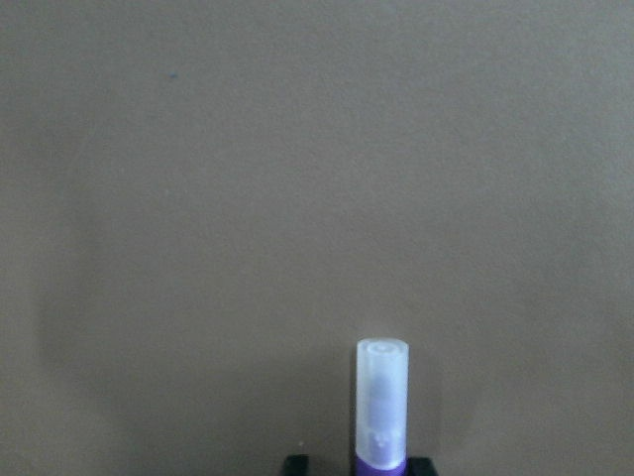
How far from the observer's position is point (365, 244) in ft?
0.47

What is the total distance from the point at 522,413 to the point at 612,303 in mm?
45

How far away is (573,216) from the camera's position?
141mm

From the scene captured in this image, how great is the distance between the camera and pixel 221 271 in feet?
0.47

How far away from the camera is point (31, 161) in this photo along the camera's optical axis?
0.14 m

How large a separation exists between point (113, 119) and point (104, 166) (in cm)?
1.4

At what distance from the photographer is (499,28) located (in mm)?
134

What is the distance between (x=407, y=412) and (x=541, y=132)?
3.81 inches

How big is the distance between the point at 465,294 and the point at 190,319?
0.09 meters

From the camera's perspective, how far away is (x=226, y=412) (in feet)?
0.49

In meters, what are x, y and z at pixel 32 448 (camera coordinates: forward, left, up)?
(0.150, 0.094, -0.070)

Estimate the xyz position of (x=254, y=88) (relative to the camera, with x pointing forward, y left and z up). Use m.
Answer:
(0.136, 0.019, 0.044)

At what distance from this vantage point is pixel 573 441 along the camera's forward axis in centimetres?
15.0

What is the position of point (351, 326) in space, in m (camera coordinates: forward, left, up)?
(0.145, -0.010, -0.029)

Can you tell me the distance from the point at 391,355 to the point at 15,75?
0.14 m

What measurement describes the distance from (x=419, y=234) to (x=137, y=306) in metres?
0.09

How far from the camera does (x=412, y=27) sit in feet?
0.44

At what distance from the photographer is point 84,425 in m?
0.15
